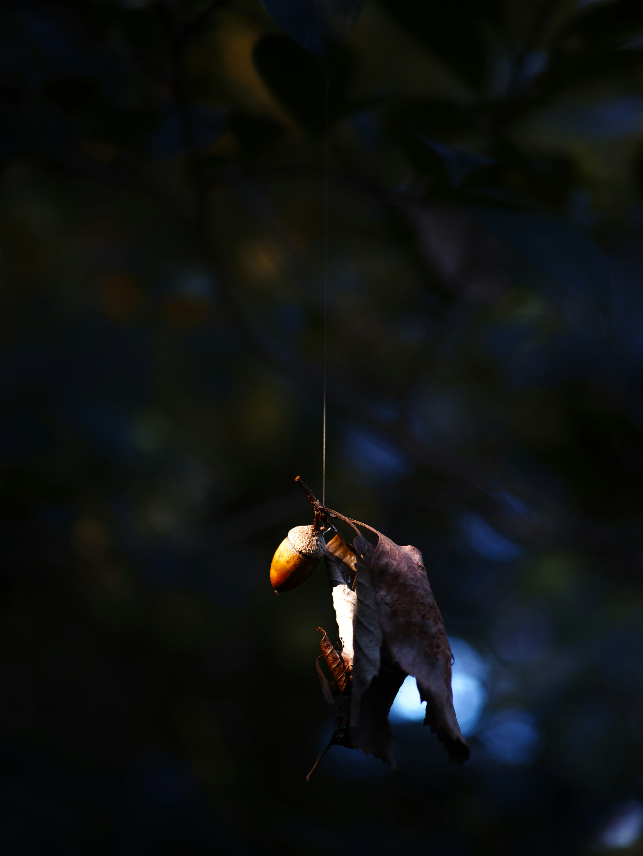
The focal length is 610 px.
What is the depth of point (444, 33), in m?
0.285
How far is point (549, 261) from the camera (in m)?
0.219
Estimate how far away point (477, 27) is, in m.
0.286
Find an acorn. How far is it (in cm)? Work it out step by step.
Location: (296, 557)
Endpoints: (275, 591), (316, 529)
Apparent size = √((316 − 275)² + (591 − 529)²) = 74 px
True size ≈ 2.5 cm
Depth = focal length × true size / apparent size = 610 × 2.5 / 74 = 20.6 cm
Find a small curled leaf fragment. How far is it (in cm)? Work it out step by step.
Location: (334, 665)
Endpoints: (320, 627), (344, 692)
Apparent size = √((344 − 320)² + (692 − 627)²) = 69 px
True size ≈ 2.1 cm
Depth = focal length × true size / apparent size = 610 × 2.1 / 69 = 18.6 cm
